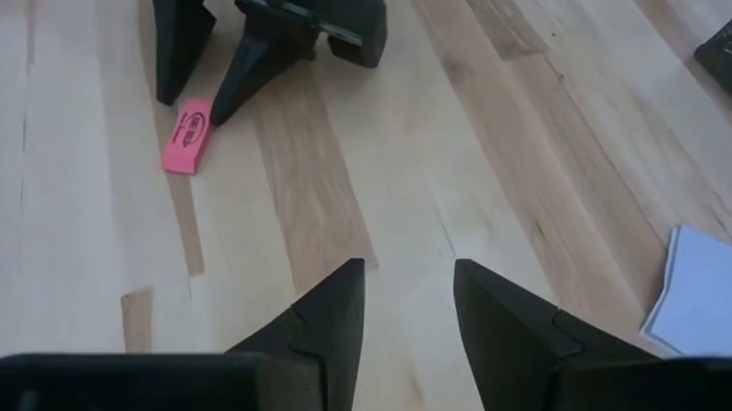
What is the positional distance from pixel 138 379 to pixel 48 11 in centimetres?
35.7

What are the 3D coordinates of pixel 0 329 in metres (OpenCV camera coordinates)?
(-0.182, 0.062, 0.203)

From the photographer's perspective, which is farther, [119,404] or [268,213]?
[268,213]

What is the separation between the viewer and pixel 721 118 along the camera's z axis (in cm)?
27.1

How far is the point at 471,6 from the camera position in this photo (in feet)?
0.997

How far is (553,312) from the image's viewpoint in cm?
7.4

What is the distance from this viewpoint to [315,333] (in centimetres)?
6.6

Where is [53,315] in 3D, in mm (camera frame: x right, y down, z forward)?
(-159, 56, 207)

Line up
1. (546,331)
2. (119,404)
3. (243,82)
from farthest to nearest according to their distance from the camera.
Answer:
1. (243,82)
2. (546,331)
3. (119,404)

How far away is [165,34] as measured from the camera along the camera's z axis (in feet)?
0.782

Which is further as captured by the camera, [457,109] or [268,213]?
[457,109]

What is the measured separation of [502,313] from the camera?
0.248 feet

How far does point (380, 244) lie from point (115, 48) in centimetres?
22.6

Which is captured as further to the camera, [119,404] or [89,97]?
[89,97]

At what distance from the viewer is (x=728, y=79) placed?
275mm

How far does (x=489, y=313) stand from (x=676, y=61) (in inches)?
12.54

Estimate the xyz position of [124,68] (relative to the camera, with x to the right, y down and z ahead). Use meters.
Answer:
(-0.161, -0.091, 0.269)

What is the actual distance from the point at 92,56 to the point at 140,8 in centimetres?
5.1

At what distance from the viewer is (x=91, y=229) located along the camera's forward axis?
22.5 centimetres

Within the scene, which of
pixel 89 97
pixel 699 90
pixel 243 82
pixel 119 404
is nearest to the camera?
pixel 119 404

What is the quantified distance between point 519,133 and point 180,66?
219 millimetres

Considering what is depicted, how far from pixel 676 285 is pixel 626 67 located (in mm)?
160

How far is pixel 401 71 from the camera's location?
0.906 ft
